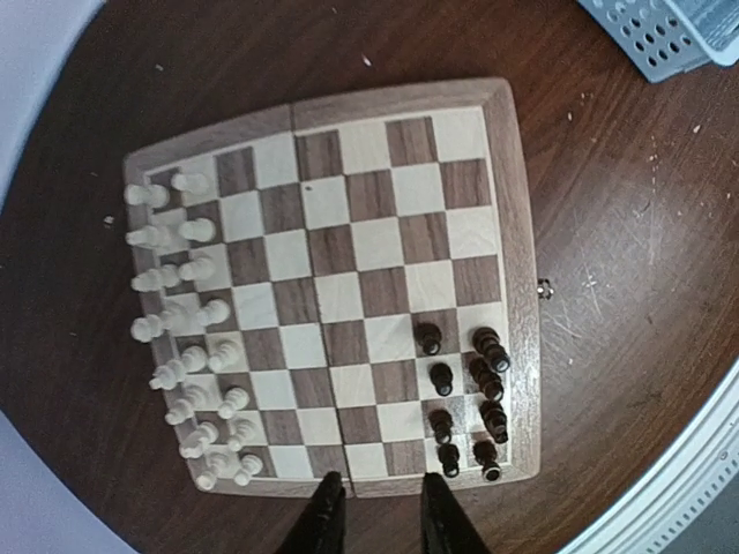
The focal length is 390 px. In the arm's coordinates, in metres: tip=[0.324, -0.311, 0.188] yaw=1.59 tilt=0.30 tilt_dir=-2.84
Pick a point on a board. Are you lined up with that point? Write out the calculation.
Board: at (371, 214)
Where the gripper would land: (405, 337)
Gap right in the image ≈ -0.022 m
Gap up in the image ≈ 0.078 m
Image right, in the arm's axes = (cos(yaw), sin(yaw)) = (cos(1.59), sin(1.59)) = (-0.019, 1.000)
Image up, in the arm's axes = (-sin(yaw), cos(yaw)) = (-1.000, -0.019)
Move = gap right × image right + gap up × image up = -0.022 × (-0.019, 1.000) + 0.078 × (-1.000, -0.019) = (-0.078, -0.023) m
Target = tip + move = (0.324, -0.311) + (-0.078, -0.023) = (0.246, -0.334) m
Length of the move = √((-0.078)² + (-0.023)²) = 0.081 m
Lined up (within 0.02 m)? 0.081 ≥ 0.02, so no
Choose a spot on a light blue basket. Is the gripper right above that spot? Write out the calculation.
Light blue basket: at (667, 37)
Where the gripper would land: (405, 337)
Gap right in the image ≈ 0.175 m
Gap up in the image ≈ 0.207 m
Image right, in the arm's axes = (cos(yaw), sin(yaw)) = (cos(1.59), sin(1.59)) = (-0.019, 1.000)
Image up, in the arm's axes = (-sin(yaw), cos(yaw)) = (-1.000, -0.019)
Move = gap right × image right + gap up × image up = 0.175 × (-0.019, 1.000) + 0.207 × (-1.000, -0.019) = (-0.210, 0.171) m
Target = tip + move = (0.324, -0.311) + (-0.210, 0.171) = (0.114, -0.140) m
Length of the move = √((-0.210)² + 0.171²) = 0.271 m
Lined up (within 0.02 m)? 0.271 ≥ 0.02, so no
